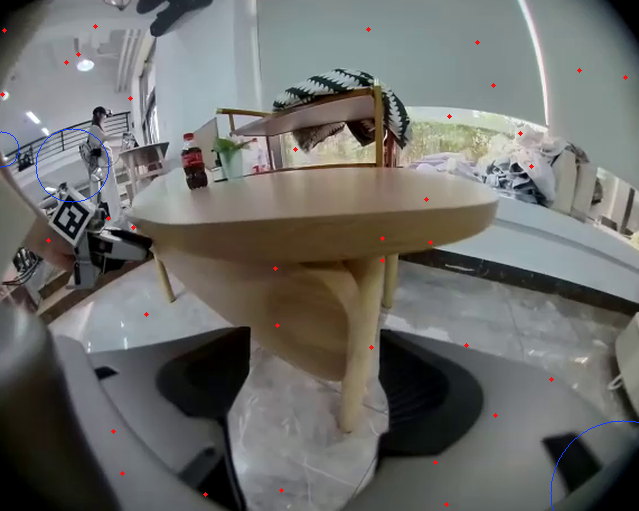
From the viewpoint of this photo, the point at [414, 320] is 53 cm away.
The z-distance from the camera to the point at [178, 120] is 132 cm.
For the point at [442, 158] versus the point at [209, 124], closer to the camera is the point at [442, 158].
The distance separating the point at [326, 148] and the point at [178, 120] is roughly 189 cm.
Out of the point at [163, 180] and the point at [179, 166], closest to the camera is the point at [163, 180].
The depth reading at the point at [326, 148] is 131 cm.
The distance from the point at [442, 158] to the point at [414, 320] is 78 cm.
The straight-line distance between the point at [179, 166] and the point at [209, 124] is 90 cm.
